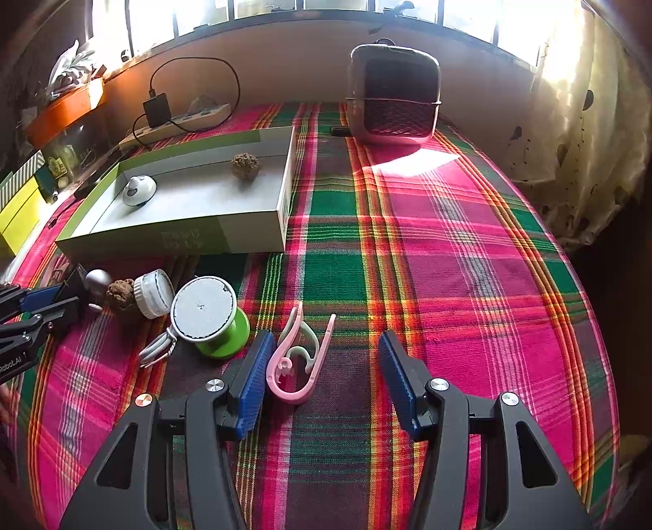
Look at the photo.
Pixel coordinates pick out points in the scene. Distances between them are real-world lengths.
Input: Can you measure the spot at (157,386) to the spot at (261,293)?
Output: Around 85mm.
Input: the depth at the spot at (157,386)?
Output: Around 107mm.
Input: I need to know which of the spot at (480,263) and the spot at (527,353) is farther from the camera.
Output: The spot at (480,263).
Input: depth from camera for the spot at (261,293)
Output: Around 146mm.
